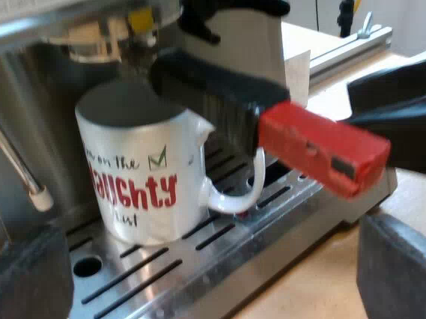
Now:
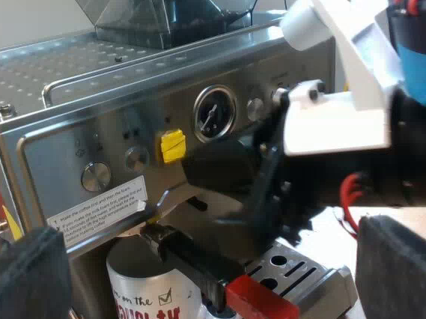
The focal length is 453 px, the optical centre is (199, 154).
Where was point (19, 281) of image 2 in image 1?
on the gripper
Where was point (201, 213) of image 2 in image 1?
[212, 48]
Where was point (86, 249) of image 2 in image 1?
[23, 39]
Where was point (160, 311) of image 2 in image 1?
[150, 178]
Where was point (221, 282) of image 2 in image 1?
[253, 109]
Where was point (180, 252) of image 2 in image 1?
[184, 73]
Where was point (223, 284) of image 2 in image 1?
[256, 111]
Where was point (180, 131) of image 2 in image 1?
out of view
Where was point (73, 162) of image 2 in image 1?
out of view
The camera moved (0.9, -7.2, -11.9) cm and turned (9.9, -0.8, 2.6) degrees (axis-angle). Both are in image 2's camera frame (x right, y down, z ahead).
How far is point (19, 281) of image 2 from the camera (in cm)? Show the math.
Match in image 1: it moves with the camera, so can't triangulate
Estimated depth ≈ 9.4 cm
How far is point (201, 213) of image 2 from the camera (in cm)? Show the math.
Match in image 1: (212, 48)
Lens distortion: small
Without the rotation = (212, 48) rotated by (-9.9, 0.8, -2.6) degrees = (215, 127)
Shift in y = 127 − 213 = -86 px
Pixels from centre = 127 − 154 = -27 px
Depth = (focal length × move down − pixels from centre × move ahead) / shift = (453 × (-7.2) − (-27) × (-11.9)) / (-86) = (-3261.6 − 321.3) / (-86) = -3582.9 / (-86) = 41.7 cm
